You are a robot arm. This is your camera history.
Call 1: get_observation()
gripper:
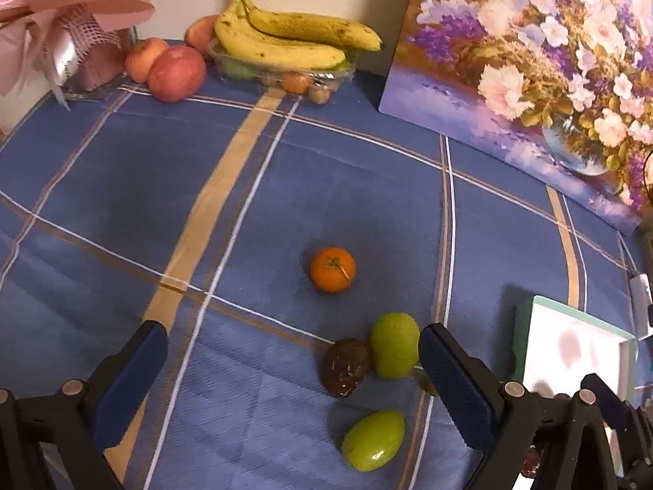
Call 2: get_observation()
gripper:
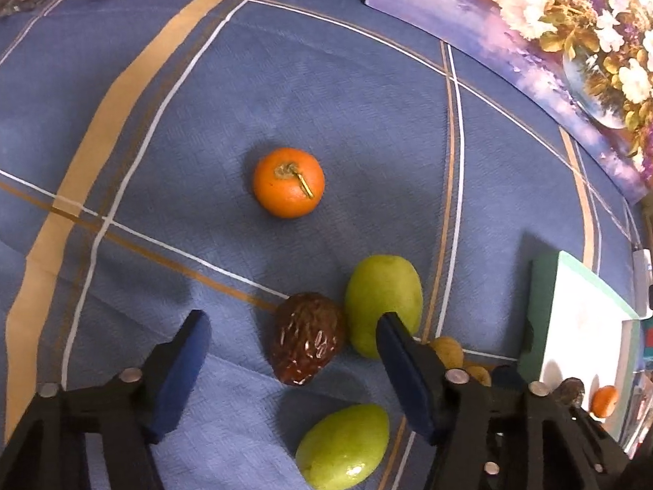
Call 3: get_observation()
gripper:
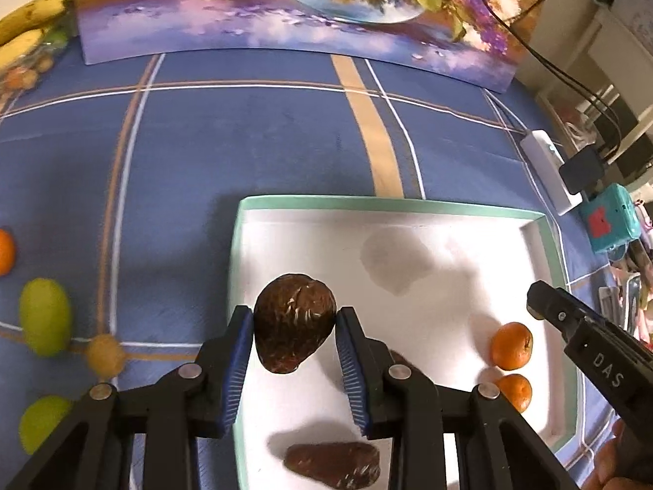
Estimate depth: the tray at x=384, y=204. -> Roughly 20 centimetres.
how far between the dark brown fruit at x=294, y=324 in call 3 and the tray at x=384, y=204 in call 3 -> They're about 12 centimetres apart.
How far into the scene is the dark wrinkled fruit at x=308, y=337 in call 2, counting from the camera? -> Roughly 12 centimetres from the viewpoint.
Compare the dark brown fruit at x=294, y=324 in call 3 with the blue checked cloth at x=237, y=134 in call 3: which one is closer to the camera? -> The dark brown fruit, I think.
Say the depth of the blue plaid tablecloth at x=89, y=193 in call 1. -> The camera is 27 centimetres from the blue plaid tablecloth at x=89, y=193 in call 1.
